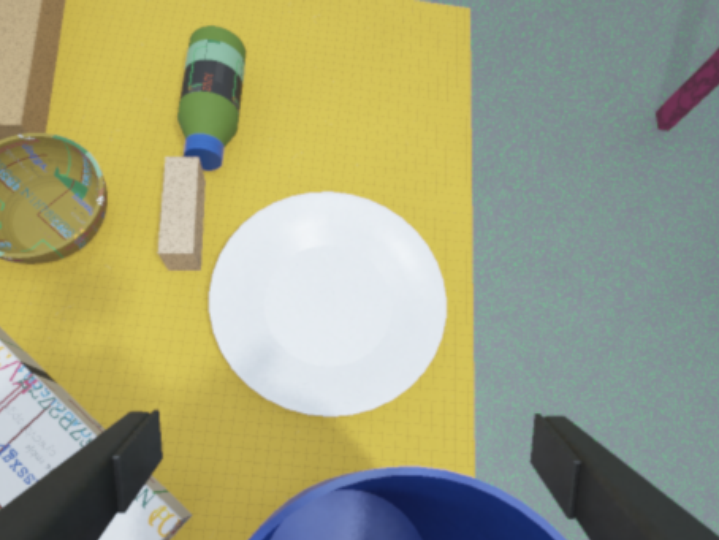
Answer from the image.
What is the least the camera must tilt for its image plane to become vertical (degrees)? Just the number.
66

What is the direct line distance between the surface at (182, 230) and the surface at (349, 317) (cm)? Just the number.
13.7

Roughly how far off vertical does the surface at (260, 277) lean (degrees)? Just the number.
66

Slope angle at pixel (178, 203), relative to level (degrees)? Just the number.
0

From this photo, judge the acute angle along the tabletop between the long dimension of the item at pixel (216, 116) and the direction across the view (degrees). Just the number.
89

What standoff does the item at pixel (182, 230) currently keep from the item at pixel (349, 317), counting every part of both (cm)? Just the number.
1.5

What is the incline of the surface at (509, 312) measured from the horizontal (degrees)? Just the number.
0

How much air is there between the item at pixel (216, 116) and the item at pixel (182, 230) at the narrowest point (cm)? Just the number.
0.5

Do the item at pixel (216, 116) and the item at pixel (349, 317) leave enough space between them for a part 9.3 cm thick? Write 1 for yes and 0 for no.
0

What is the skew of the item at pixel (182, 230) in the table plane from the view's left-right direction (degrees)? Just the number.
87

